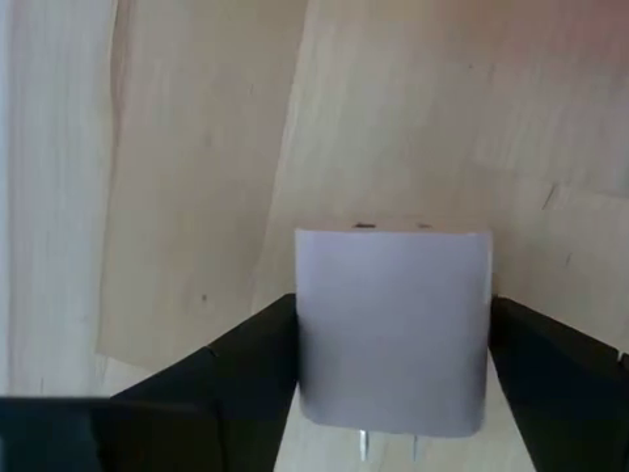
camera-to-pale cube @ (393,333) distance (inches):
3.3
shallower of the point at (22,373) and the point at (562,336):
point at (562,336)
distance from camera to the point at (409,304) (inches):
3.3
the point at (227,79) range from camera (inches):
4.3
front-most of the point at (32,156), the point at (540,359):
point at (540,359)
the pale cube @ (393,333) to the point at (227,79) straight line (inches):
2.9
estimated depth of the point at (383,252) (inches):
3.2
